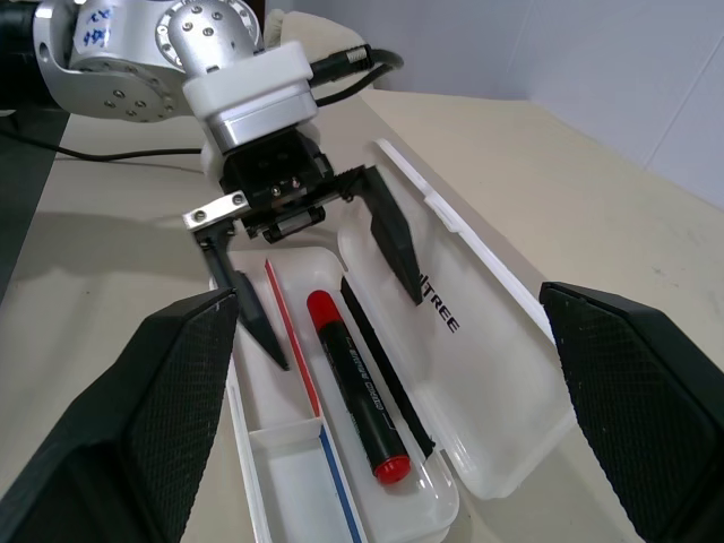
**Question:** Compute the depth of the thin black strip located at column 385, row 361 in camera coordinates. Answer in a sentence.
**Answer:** In camera coordinates, the thin black strip located at column 385, row 361 has a depth of 0.270 meters.

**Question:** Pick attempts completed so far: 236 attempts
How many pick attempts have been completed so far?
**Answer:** 236 pick attempts have been completed so far.

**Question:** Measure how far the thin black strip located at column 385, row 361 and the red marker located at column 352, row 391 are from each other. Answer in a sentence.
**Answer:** Going straight from the thin black strip located at column 385, row 361 to the red marker located at column 352, row 391 covers 0.039 meters.

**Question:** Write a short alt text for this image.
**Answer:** A robot gripper hovers over an open white plastic case on a pale table.

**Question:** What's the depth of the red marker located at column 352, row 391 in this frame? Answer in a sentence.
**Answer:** The z-distance from the camera to the red marker located at column 352, row 391 is 0.238 meters.

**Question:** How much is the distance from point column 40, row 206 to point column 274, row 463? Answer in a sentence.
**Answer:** The estimated distance from point column 274, row 463 to point column 40, row 206 is 0.279 meters.

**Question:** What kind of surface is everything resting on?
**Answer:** A plain cream-coloured tabletop

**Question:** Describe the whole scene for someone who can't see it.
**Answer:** A robot arm with a black two-fingered gripper reaches over an open white plastic case on a pale table. Inside the case are a black marker with a red cap and some thin red, blue and black strips. Two dark gripper fingers frame the view from the left and right edges.

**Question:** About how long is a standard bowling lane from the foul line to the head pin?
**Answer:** It is 60 feet, or about 18.3 metres, from the foul line to the head pin.

